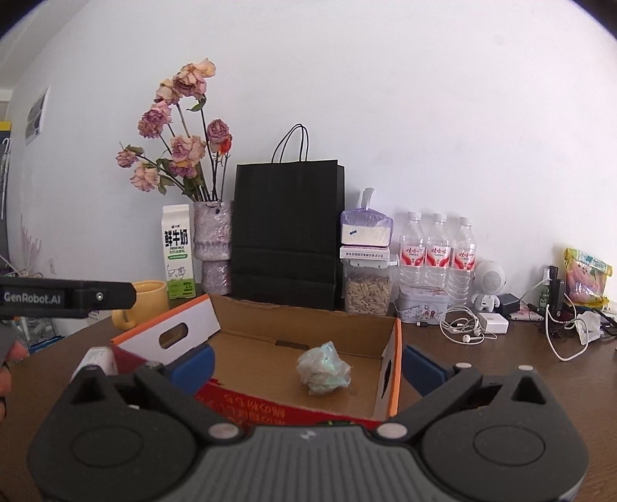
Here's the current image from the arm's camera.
Of the crumpled iridescent wrapper ball near (x=323, y=372) and point (x=359, y=306), the more distant from the viewpoint is point (x=359, y=306).
Of point (x=135, y=257) and point (x=270, y=406), the more distant from the viewpoint is point (x=135, y=257).
Of point (x=514, y=246) and point (x=125, y=123), the more distant from the viewpoint is point (x=125, y=123).
Point (x=372, y=176) appears at a camera distance of 65.3 centimeters.
From where the picture was taken, point (x=469, y=177) is about 58.7 centimeters away.
Going straight from point (x=125, y=123) to the crumpled iridescent wrapper ball near (x=323, y=372) covers 111.4 centimeters.
The estimated distance from point (x=270, y=406) to point (x=359, y=306) is 41.3 centimeters.
